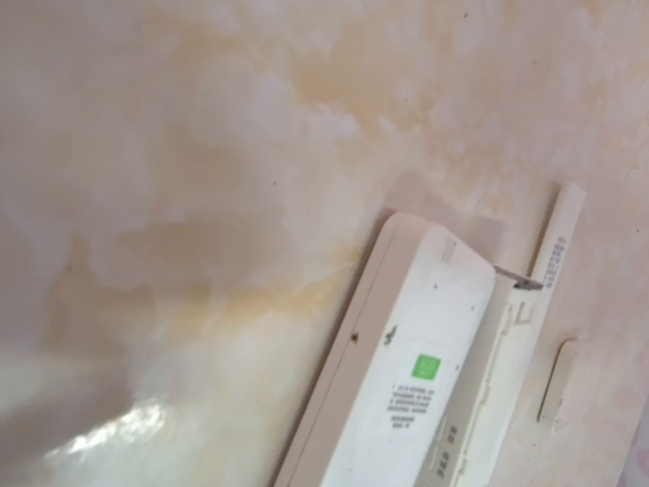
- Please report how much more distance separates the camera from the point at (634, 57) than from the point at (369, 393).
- 12.4 cm.
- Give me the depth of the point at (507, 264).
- 21.5 cm.
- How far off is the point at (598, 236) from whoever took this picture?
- 29.8 cm.
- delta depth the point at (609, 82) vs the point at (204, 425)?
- 12.5 cm.
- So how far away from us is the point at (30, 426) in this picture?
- 9.0 cm.
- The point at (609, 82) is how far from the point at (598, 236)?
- 9.3 cm.
